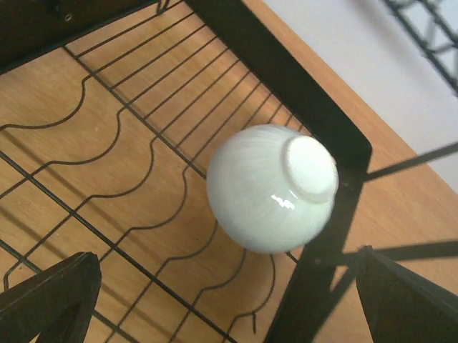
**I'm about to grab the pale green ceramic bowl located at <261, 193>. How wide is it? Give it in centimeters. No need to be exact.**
11

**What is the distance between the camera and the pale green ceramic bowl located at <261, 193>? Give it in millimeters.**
205

